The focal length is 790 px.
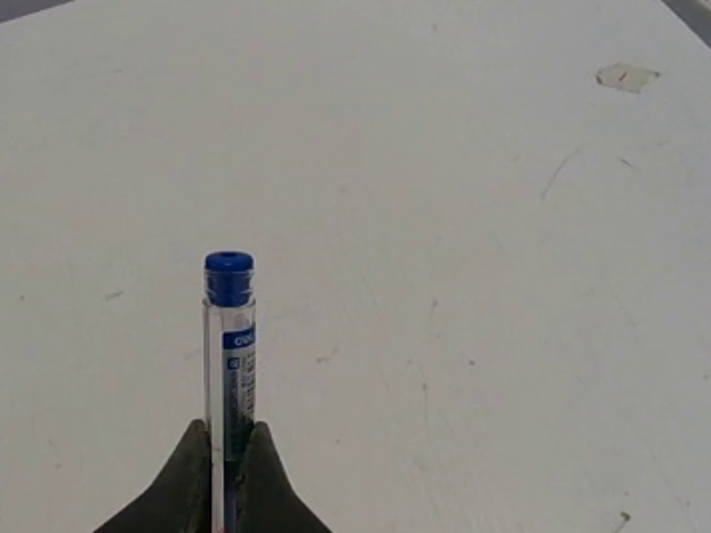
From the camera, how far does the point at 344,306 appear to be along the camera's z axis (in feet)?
1.239

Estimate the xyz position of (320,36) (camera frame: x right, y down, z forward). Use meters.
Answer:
(-0.025, -0.149, 0.534)

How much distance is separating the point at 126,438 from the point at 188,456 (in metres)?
0.234

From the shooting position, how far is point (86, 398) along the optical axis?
355 millimetres

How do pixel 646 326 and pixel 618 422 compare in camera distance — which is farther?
pixel 646 326

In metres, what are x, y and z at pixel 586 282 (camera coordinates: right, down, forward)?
(0.104, 0.008, 0.372)

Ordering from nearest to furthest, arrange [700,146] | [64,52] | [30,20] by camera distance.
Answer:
[700,146] < [64,52] < [30,20]

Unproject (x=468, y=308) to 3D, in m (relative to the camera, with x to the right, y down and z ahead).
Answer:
(0.051, 0.020, 0.369)

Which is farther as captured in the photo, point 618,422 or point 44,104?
point 44,104

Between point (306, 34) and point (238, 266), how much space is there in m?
0.436

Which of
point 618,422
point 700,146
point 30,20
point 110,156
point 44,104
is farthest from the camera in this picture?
point 30,20

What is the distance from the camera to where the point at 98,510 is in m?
0.315

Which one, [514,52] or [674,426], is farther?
[514,52]

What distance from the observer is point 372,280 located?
387mm

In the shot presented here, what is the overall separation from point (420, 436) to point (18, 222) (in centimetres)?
27.2

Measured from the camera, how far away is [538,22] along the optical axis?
514 mm

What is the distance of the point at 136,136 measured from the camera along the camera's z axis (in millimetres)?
486

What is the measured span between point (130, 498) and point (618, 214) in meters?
0.265

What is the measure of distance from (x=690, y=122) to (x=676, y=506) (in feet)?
0.725

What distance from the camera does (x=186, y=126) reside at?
19.17 inches

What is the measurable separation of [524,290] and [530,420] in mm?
70

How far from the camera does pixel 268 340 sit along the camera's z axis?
0.368m

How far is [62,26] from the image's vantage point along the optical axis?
58.9 cm
